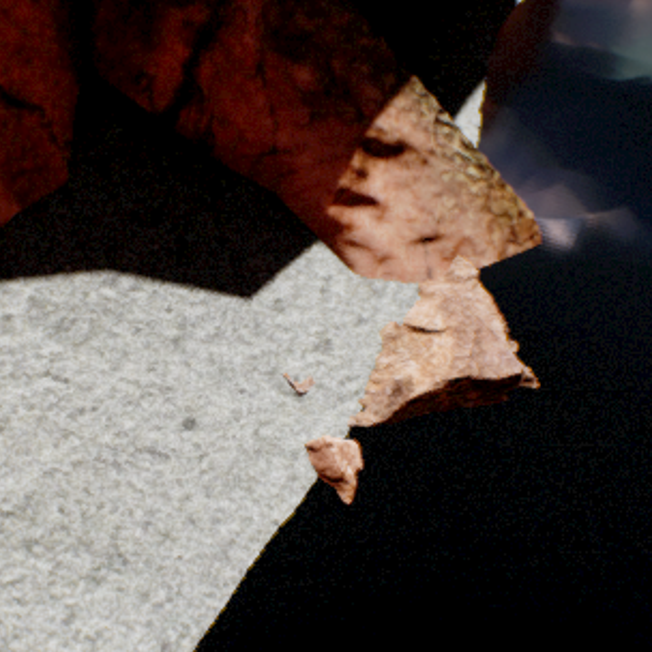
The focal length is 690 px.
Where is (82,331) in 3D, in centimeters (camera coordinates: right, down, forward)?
(-308, 8, 828)

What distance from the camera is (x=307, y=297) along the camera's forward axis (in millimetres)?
10139

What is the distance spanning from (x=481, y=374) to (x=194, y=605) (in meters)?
4.86

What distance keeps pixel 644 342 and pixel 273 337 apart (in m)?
5.46

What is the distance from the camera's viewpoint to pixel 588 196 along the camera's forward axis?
13289 mm

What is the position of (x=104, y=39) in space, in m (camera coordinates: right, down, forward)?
(-3.39, -4.24, 10.41)

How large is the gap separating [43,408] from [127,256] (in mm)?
2498

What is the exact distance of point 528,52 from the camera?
54.6 feet

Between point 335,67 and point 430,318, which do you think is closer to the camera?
point 430,318

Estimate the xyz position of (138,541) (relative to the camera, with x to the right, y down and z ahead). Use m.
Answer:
(-2.13, 2.46, 7.33)

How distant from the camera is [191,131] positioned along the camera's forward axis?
10.6 m

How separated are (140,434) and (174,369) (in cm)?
101

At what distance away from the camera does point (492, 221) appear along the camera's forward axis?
11989 millimetres

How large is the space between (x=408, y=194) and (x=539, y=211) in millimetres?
2688

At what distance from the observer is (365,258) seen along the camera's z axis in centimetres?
1091

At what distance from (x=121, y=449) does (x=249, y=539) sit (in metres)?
1.87

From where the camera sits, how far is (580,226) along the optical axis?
12.7m

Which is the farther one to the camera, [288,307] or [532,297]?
[532,297]

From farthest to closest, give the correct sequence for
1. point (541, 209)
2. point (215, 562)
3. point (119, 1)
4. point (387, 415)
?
point (541, 209)
point (119, 1)
point (387, 415)
point (215, 562)

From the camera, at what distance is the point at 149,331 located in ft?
28.5

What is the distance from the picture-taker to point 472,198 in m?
12.0

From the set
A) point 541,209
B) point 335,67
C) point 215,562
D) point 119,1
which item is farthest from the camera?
point 541,209

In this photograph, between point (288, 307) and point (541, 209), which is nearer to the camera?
point (288, 307)
